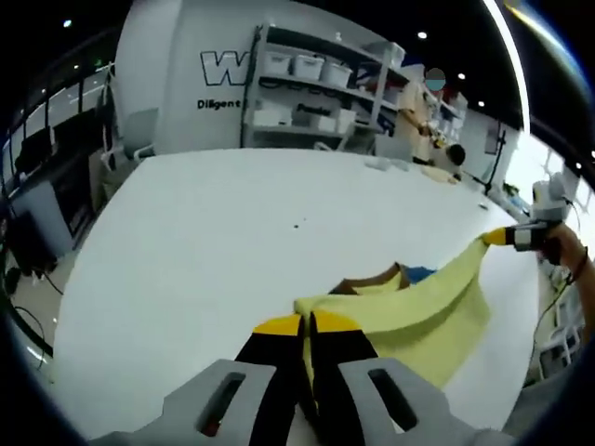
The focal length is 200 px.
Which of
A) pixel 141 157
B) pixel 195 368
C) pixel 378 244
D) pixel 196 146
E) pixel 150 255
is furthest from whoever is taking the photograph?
pixel 196 146

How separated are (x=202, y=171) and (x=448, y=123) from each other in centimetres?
441.9

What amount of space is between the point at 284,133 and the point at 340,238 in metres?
2.265

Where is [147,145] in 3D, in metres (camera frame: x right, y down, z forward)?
(-1.416, -0.707, 1.296)

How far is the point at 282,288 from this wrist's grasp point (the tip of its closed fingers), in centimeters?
14.6

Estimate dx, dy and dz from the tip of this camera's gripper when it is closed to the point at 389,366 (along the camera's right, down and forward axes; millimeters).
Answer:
(33, 0, -73)

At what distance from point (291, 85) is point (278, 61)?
694 mm

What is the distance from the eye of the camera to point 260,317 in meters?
0.219

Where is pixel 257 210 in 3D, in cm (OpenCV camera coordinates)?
(-9.6, -2.6, 41.5)

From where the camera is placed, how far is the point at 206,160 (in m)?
0.646

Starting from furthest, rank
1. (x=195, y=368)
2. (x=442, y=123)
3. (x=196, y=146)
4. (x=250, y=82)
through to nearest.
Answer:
(x=442, y=123)
(x=196, y=146)
(x=250, y=82)
(x=195, y=368)

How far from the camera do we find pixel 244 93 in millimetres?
1928

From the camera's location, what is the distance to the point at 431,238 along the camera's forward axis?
43.3cm

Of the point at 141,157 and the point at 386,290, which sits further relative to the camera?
the point at 141,157

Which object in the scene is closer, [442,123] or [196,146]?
[196,146]

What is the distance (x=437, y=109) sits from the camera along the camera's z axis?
239.0 cm

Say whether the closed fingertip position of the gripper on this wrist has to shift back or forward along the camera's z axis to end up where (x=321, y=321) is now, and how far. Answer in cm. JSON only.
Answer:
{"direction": "back", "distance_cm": 3.4}

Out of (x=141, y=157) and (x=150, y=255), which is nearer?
(x=150, y=255)

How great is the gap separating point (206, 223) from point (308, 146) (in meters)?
2.429

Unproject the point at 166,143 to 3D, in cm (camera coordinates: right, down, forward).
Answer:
(-159.4, -93.3, 180.0)

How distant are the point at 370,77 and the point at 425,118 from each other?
1732 mm

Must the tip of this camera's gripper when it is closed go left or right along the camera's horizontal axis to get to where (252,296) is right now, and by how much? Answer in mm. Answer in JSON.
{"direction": "left", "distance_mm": 62}

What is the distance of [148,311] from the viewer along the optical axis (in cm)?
18.0

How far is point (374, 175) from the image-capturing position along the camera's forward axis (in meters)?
0.784

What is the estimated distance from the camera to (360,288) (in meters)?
0.274

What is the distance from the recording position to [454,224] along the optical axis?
536mm

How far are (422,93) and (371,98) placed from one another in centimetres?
93.3
